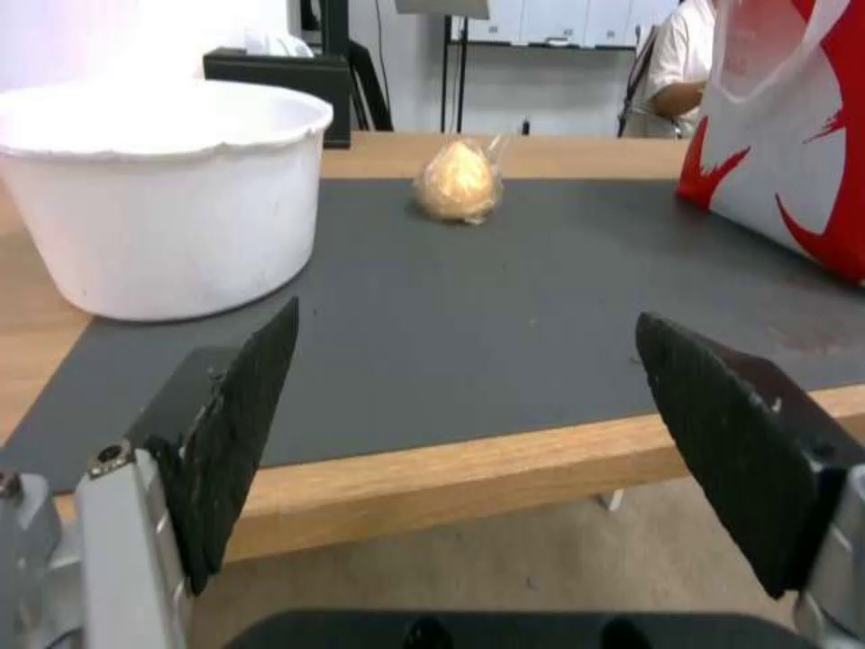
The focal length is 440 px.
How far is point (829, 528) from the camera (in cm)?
7.3
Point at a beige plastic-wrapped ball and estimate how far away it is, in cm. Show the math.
Location: (459, 183)
Edges: (418, 175), (501, 181)
Apparent span = sqrt((501 - 418)**2 + (181 - 175)**2) = 83 px
Real span ~ 9.1 cm
Depth = focal length * real span / apparent span = 440 * 9.1 / 83 = 48.2 cm
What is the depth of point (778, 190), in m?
0.45
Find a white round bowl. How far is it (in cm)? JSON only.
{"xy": [162, 193], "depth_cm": 26.6}
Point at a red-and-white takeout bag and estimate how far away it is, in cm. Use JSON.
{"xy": [794, 135], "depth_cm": 41.9}
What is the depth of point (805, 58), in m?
0.39
